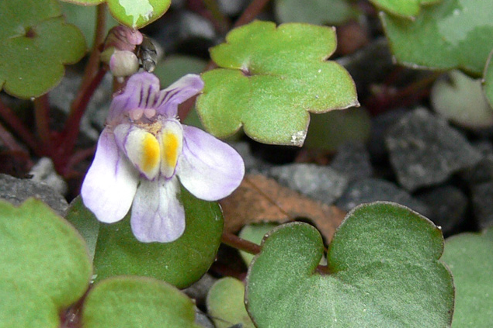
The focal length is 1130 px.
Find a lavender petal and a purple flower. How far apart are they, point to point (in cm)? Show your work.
Lavender petal: pixel (109, 181), depth ≈ 7.7 cm
Purple flower: pixel (156, 160), depth ≈ 7.8 cm
Gap across the image ≈ 0.3 cm
Depth gap = 7.8 - 7.7 = 0.1 cm
Straight-line distance = √(gap across the image² + depth gap²) = √(0.3² + 0.1²) = 0.3 cm
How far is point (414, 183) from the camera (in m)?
0.099
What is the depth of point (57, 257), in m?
0.072
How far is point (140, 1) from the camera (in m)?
0.077
